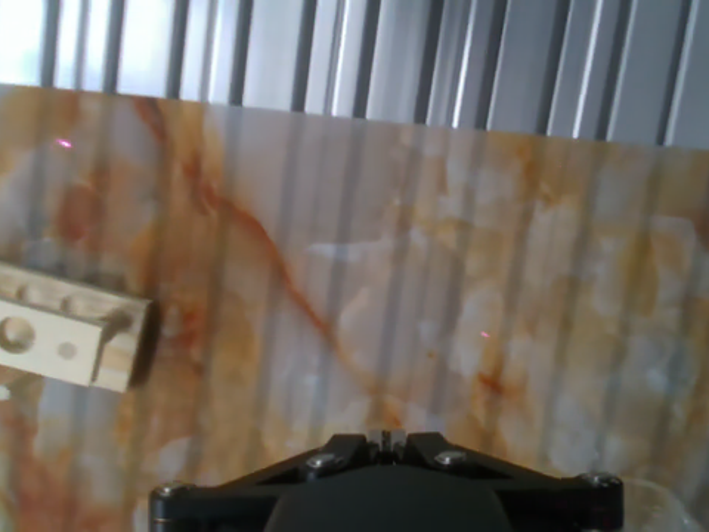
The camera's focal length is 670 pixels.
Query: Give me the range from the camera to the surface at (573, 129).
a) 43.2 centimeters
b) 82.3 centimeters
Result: a
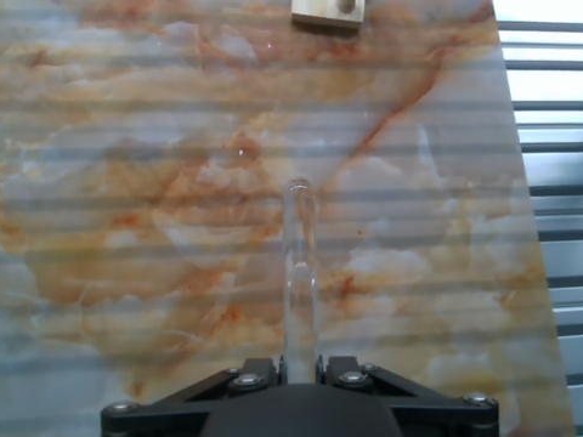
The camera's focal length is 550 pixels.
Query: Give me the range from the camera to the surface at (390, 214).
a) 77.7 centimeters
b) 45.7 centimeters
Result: b
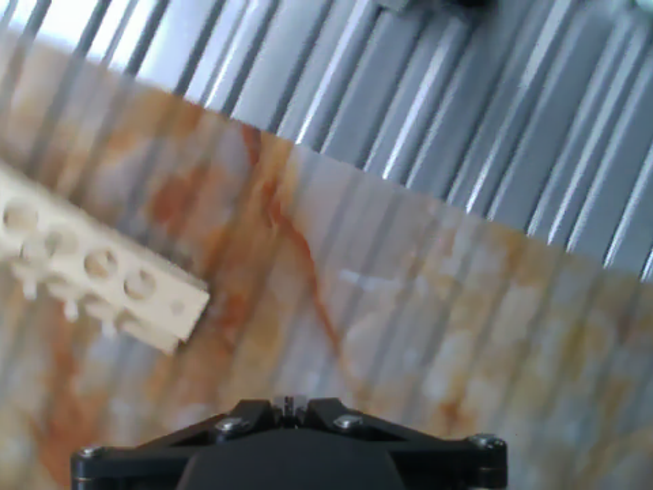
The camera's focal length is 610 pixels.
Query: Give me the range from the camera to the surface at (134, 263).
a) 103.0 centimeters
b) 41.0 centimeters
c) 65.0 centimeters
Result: b
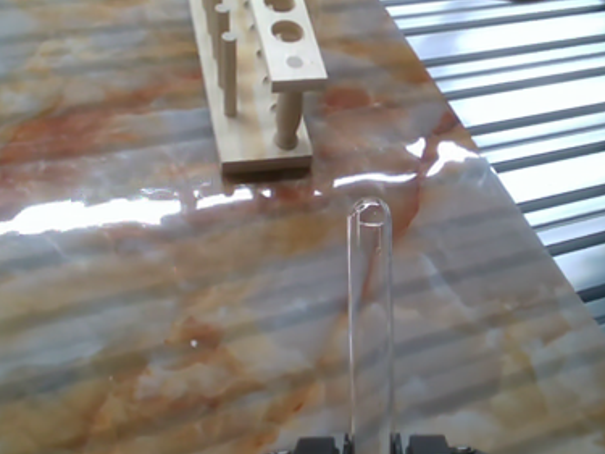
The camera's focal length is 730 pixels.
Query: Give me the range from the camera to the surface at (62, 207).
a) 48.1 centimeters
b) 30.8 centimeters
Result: a
